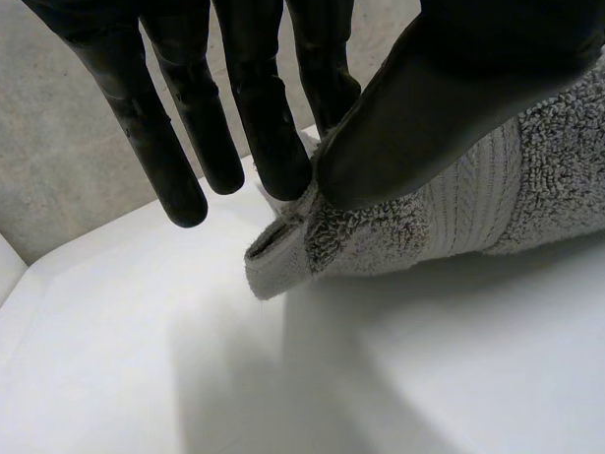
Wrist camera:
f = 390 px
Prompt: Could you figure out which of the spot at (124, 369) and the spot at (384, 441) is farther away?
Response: Looks like the spot at (124, 369).

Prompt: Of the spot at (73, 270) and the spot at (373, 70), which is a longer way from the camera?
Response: That would be the spot at (373, 70).

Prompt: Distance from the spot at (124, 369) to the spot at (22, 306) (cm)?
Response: The distance is about 26.8 centimeters.

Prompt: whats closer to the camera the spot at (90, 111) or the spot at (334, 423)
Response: The spot at (334, 423) is closest.

